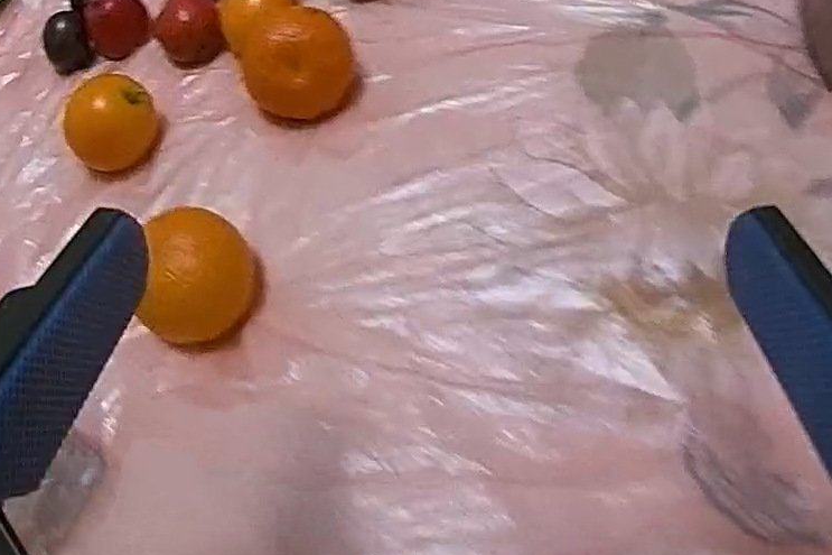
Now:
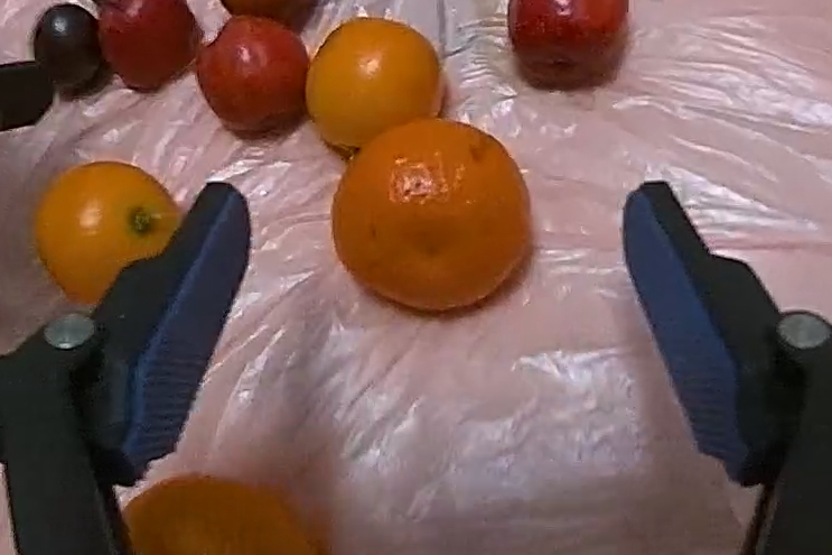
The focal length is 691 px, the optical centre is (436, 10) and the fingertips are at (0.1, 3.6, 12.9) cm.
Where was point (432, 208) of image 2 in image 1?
[293, 39]
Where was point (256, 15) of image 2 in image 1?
out of view
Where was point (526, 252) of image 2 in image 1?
[358, 75]
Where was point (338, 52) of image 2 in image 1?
out of view
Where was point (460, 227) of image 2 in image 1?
[310, 46]
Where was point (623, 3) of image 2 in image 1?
out of view
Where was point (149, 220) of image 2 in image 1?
[135, 96]
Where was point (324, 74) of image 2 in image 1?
[229, 10]
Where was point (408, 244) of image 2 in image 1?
[281, 63]
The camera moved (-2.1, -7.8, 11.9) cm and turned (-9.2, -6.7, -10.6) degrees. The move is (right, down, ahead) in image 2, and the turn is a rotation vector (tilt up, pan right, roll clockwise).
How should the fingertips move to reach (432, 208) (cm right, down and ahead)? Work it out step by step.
Same point in image 1: (293, 39)
Lens distortion: small
With the camera's turn undone = (293, 39) rotated by (9.2, 6.7, 10.6) degrees = (382, -91)
Shift in y = -91 - 208 = -299 px
Pixels from centre = -91 - 10 = -101 px
Depth = (focal length * move down - pixels from centre * move ahead) / shift = (691 * (-7.8) - (-101) * 11.9) / (-299) = (-5389.8 - (-1201.9)) / (-299) = -4187.9 / (-299) = 14.0 cm
Right of the camera = (x - centre x) * depth / focal length = (432 - 436) * 14.0 / 691 = -0.1 cm
Down from the camera = (y - centre y) * depth / focal length = (208 - 10) * 14.0 / 691 = 4.0 cm
Offset = (right, down, depth) - fingertips = (-0.1, 4.0, 14.0) - (0.1, 3.6, 12.9) = (-0.2, 0.4, 1.1) cm
Would closing now pinch that exact spot? maybe
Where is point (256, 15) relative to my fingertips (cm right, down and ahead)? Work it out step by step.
Same point in image 1: out of view, so can't triangulate
Depth by eye: about 20.1 cm
Right of the camera = (x - centre x) * depth / focal length = (256 - 436) * 20.1 / 691 = -5.2 cm
Down from the camera = (y - centre y) * depth / focal length = (15 - 10) * 20.1 / 691 = 0.1 cm
Offset = (right, down, depth) - fingertips = (-5.2, 0.1, 20.1) - (0.1, 3.6, 12.9) = (-5.3, -3.5, 7.2) cm
Would closing now pinch that exact spot? no
